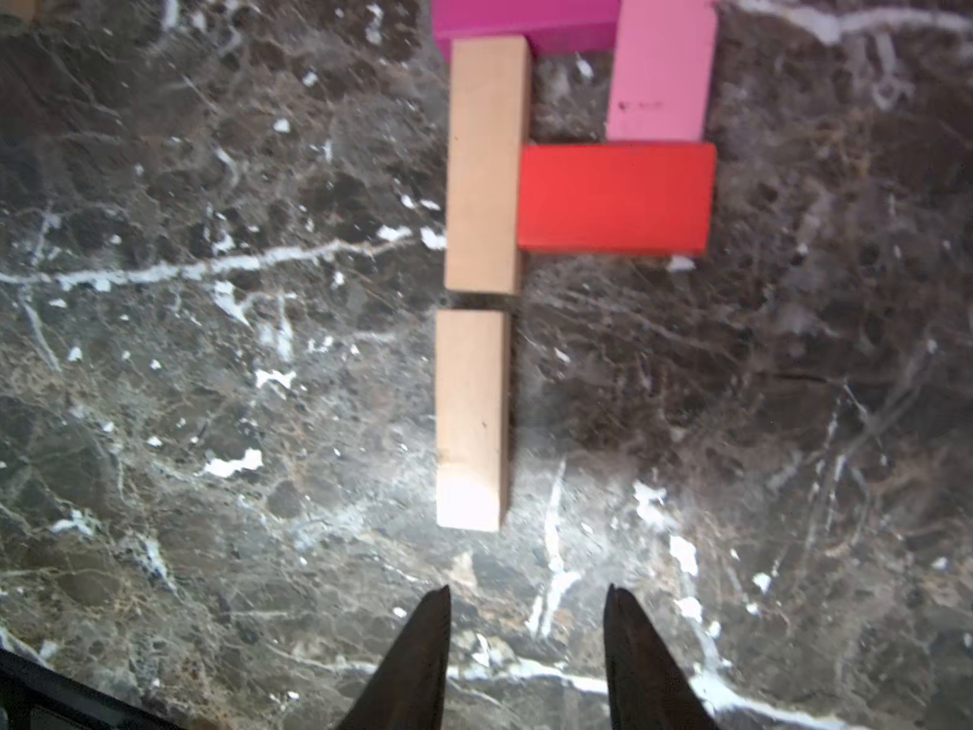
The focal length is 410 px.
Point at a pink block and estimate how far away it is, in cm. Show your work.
Pixel: (664, 56)
Endpoints: (614, 65), (710, 76)
Size in pixels = √((710 − 614)² + (76 − 65)²) = 97 px
Physical size ≈ 2.9 cm
Depth = focal length × physical size / size in pixels = 410 × 2.9 / 97 = 12.3 cm
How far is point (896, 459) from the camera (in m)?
0.137
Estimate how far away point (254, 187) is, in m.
0.167
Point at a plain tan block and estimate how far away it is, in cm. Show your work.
Pixel: (489, 62)
Endpoints: (448, 163), (519, 165)
Size in pixels = √((519 − 448)² + (165 − 163)²) = 71 px
Physical size ≈ 2.5 cm
Depth = focal length × physical size / size in pixels = 410 × 2.5 / 71 = 14.4 cm
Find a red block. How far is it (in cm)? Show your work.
Pixel: (607, 199)
Endpoints: (519, 197), (712, 199)
Size in pixels = √((712 − 519)² + (199 − 197)²) = 193 px
Physical size ≈ 6.0 cm
Depth = focal length × physical size / size in pixels = 410 × 6.0 / 193 = 12.7 cm
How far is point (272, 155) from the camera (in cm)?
16.4
